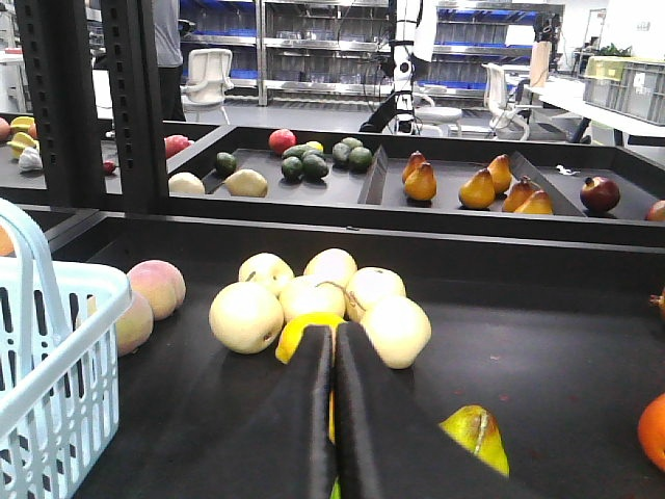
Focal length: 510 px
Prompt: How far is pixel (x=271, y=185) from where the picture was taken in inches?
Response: 48.8

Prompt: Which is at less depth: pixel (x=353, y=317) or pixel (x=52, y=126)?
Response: pixel (x=353, y=317)

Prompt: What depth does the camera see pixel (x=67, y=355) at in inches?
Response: 13.6

